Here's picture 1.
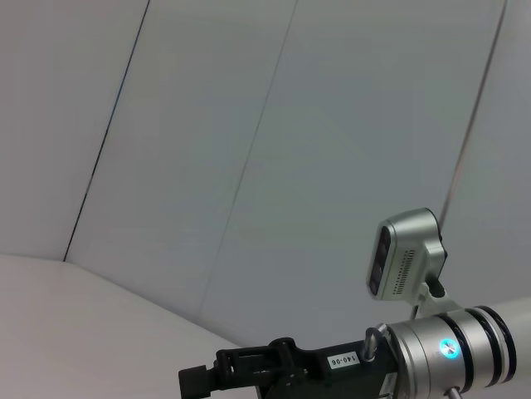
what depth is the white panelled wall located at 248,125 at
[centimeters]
102.0
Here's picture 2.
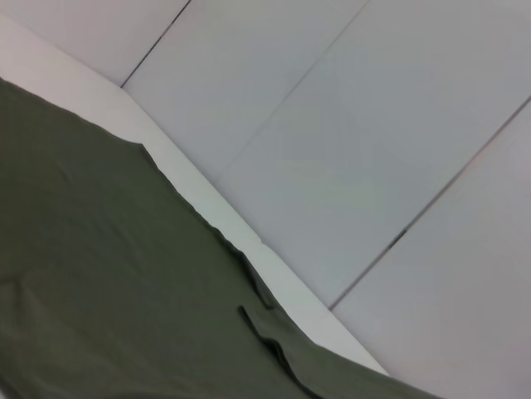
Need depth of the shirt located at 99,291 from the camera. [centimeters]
39.3
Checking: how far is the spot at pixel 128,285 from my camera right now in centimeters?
43.6
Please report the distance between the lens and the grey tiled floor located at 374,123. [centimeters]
99.8
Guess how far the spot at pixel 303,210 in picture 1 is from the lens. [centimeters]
92.1
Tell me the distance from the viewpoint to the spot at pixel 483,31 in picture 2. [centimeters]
94.7
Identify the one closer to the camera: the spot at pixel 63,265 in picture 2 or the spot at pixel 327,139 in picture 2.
spot at pixel 63,265 in picture 2
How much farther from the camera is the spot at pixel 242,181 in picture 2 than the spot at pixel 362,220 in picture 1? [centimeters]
24.6
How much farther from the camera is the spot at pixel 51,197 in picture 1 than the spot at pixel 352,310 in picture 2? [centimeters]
18.4
